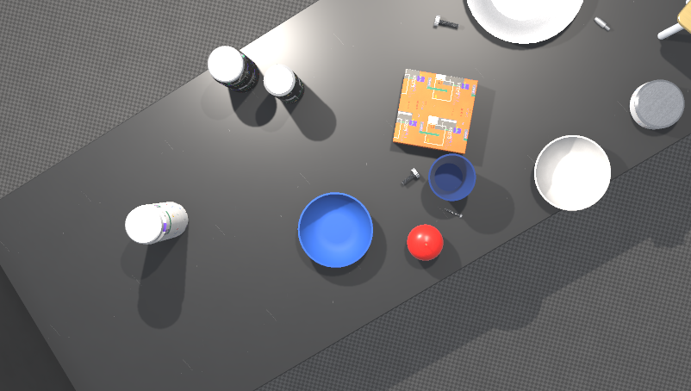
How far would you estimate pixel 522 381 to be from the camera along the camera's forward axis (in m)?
2.050

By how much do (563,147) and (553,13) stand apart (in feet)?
0.787

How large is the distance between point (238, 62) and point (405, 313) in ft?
3.707

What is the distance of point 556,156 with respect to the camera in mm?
1257

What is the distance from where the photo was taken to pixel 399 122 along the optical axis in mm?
1240

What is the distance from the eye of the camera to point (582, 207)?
4.030ft

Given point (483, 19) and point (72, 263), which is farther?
point (72, 263)

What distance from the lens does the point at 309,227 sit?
4.199ft

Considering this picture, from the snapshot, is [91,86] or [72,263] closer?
[72,263]

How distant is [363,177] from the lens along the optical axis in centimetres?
128.5

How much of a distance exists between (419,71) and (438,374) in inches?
44.31

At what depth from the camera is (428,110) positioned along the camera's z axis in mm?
1236

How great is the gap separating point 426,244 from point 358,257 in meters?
0.125

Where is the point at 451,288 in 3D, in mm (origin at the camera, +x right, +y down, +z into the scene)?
(313, 274, 2055)

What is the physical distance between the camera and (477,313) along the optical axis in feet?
6.734

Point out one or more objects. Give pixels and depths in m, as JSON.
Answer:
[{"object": "jar", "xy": [156, 222], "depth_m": 1.158}, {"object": "can", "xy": [656, 104], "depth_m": 1.213}, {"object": "bowl", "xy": [335, 230], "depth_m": 1.287}]

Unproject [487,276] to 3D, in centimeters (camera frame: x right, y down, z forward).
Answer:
(41.5, 23.8, 204.8)

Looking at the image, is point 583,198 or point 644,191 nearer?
point 583,198
